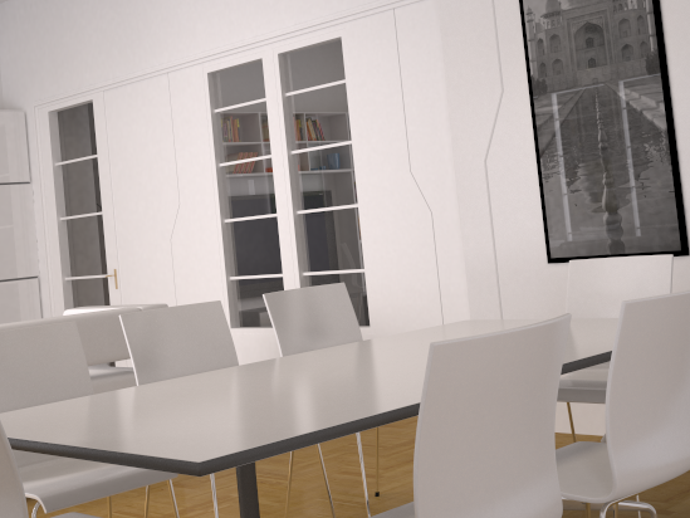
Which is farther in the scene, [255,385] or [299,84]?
[299,84]

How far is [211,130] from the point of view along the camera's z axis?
26.1ft

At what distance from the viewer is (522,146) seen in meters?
5.92

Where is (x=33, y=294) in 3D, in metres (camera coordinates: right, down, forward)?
(-2.72, 0.31, 9.70)

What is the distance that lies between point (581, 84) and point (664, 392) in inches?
120

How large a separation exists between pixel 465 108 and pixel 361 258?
4.50 feet

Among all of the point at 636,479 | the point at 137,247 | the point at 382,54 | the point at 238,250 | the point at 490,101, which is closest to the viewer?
the point at 636,479

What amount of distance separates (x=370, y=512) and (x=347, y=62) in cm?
351

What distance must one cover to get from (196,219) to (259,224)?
0.64m

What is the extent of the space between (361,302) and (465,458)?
4849 mm

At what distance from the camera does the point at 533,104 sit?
5831 millimetres

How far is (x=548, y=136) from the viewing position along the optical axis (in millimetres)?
5777

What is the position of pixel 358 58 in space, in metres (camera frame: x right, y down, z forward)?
(0.09, -1.25, 6.89)

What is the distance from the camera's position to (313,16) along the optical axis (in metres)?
7.13

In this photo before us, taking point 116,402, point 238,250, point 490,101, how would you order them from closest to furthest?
point 116,402 < point 490,101 < point 238,250

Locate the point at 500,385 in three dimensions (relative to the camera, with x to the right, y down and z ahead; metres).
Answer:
(0.31, 0.25, 2.29)

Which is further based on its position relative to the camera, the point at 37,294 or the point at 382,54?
the point at 37,294

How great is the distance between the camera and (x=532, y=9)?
5.77 meters

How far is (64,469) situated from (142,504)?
1.48 m

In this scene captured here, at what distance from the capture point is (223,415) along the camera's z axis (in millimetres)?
2830

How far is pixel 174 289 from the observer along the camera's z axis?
8.41m

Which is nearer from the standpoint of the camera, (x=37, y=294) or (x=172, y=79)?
(x=172, y=79)

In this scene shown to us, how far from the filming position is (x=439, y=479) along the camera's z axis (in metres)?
2.24
